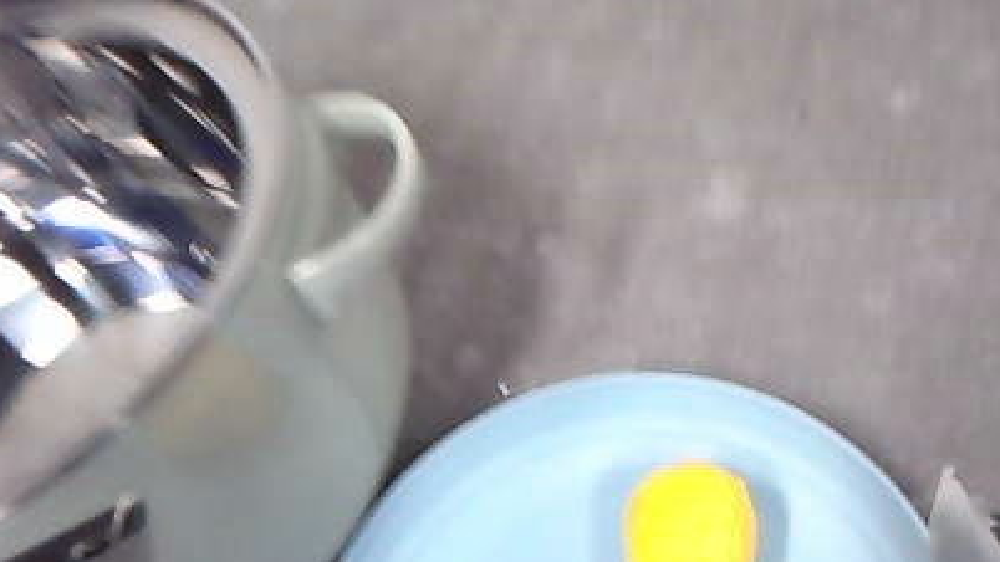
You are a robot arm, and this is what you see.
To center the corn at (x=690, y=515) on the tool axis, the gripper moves 1.7 inches right and 4.2 inches down.
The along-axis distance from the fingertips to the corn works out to 7.1 inches.
